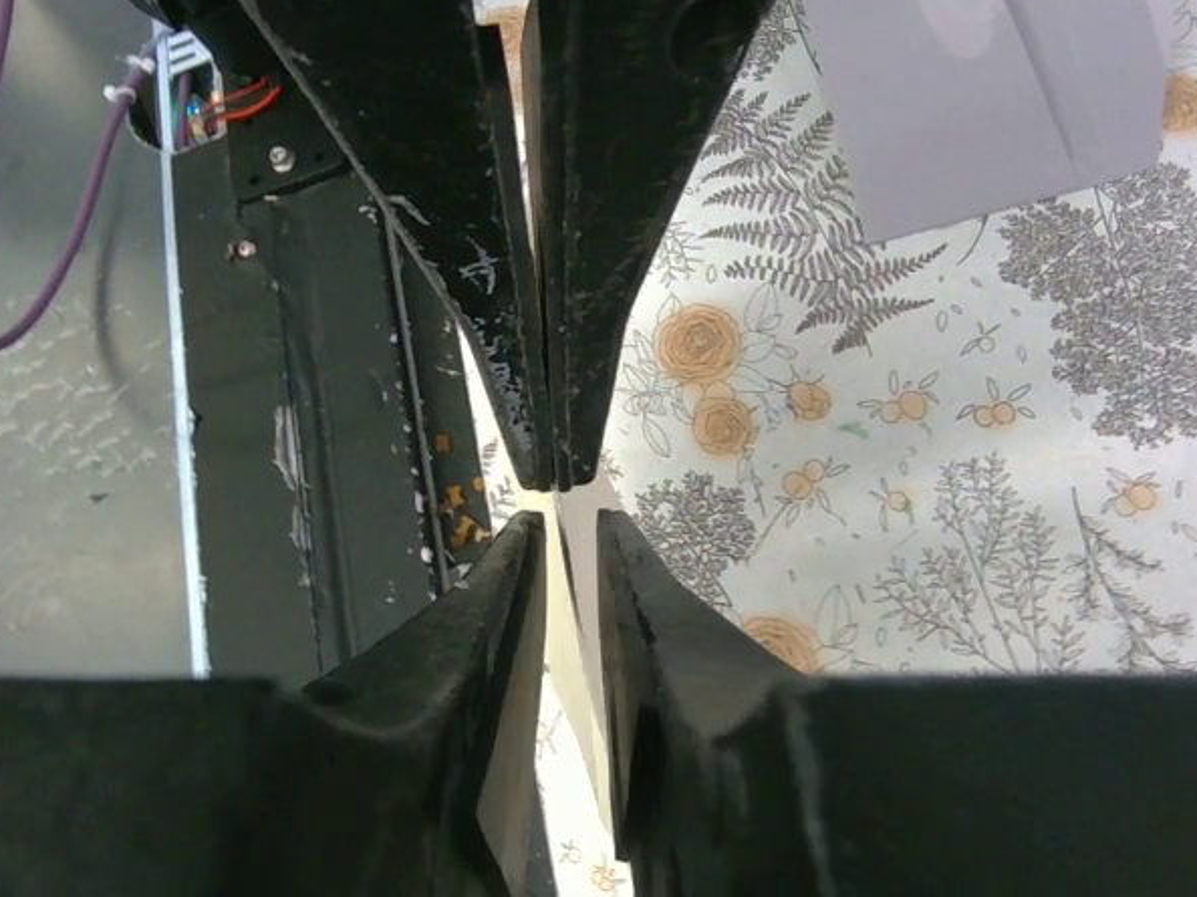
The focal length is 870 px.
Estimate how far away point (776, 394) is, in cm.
39.4
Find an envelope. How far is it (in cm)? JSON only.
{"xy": [984, 29], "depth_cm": 39.0}
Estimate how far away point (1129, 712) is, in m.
0.033
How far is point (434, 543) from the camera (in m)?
0.415
